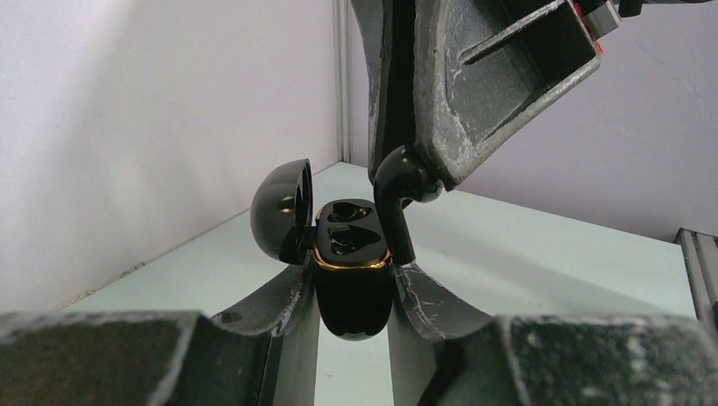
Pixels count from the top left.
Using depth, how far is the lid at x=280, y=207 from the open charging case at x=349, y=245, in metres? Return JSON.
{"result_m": 0.024}

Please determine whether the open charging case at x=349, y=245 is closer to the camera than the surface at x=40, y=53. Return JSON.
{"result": true}

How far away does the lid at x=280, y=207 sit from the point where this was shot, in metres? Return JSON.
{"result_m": 0.103}

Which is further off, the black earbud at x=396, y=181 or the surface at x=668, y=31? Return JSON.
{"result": "surface at x=668, y=31"}

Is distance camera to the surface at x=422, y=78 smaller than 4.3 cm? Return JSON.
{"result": false}

